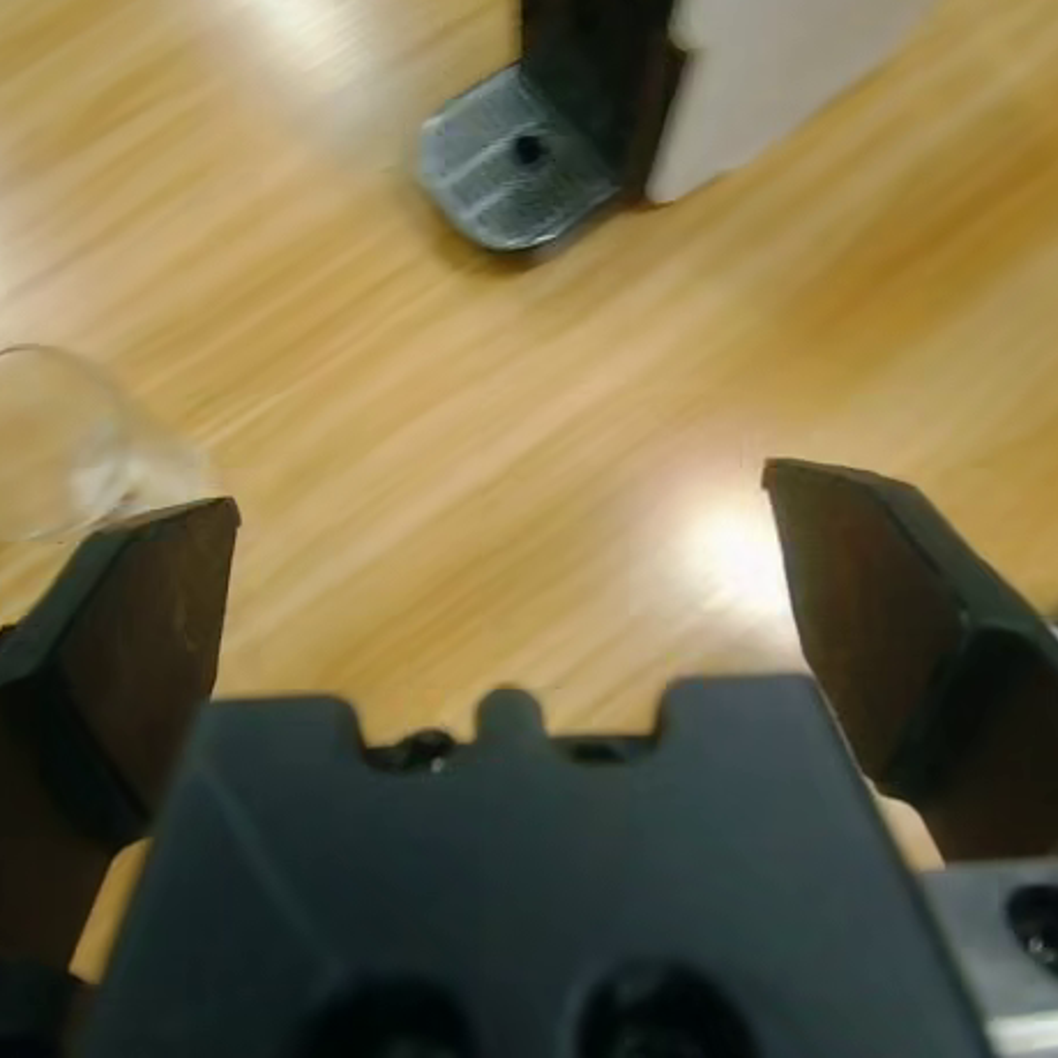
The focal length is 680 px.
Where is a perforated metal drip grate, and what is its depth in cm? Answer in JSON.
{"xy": [510, 171], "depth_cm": 32.5}
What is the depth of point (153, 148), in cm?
34.8
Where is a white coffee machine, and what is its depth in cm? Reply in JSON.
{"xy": [669, 65], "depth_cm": 25.7}
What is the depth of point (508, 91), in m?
0.33
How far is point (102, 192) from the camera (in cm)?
34.4
